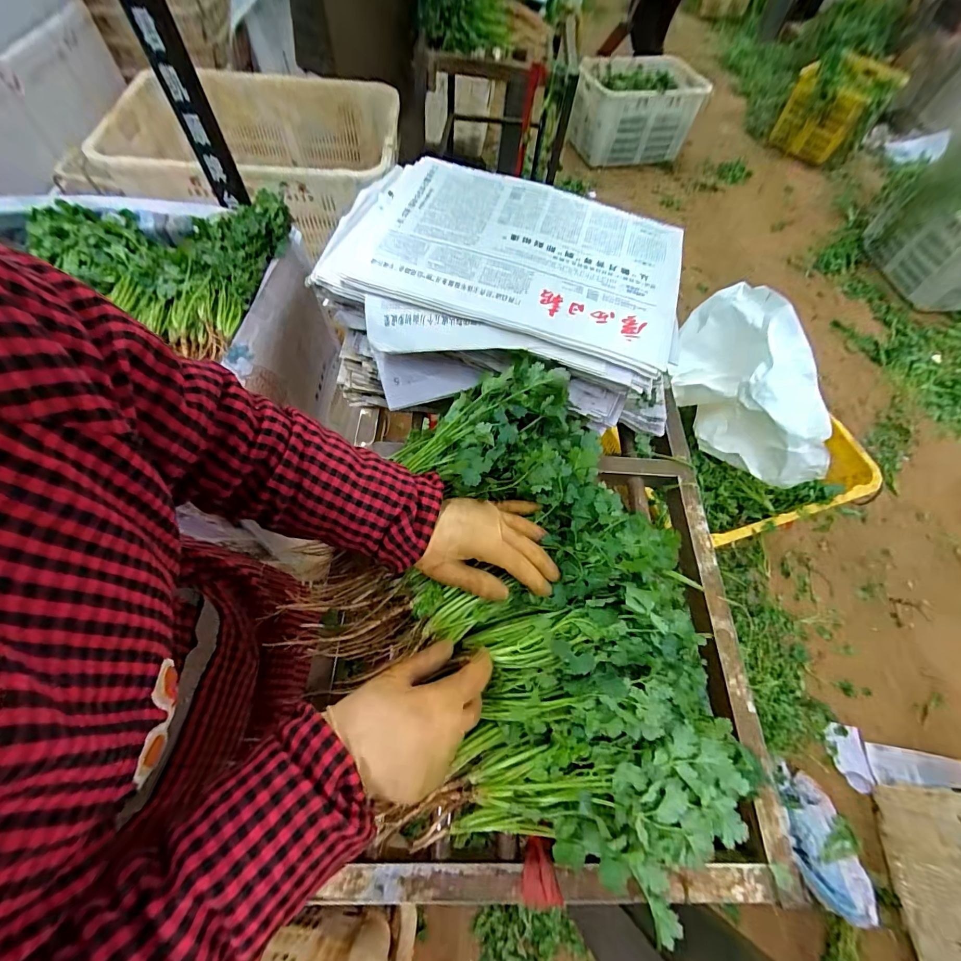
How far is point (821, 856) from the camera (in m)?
0.90
